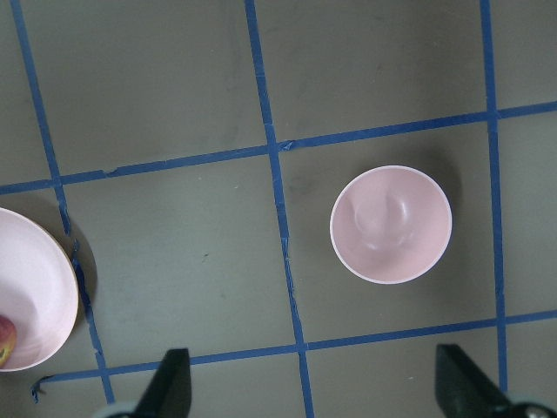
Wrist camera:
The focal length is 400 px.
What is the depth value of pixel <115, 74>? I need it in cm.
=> 41.7 centimetres
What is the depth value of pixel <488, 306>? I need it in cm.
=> 46.1 centimetres
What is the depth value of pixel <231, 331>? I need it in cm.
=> 47.1 centimetres
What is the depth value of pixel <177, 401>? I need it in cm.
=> 12.9 centimetres
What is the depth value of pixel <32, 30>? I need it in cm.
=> 41.1 centimetres
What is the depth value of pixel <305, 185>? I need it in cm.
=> 43.8 centimetres
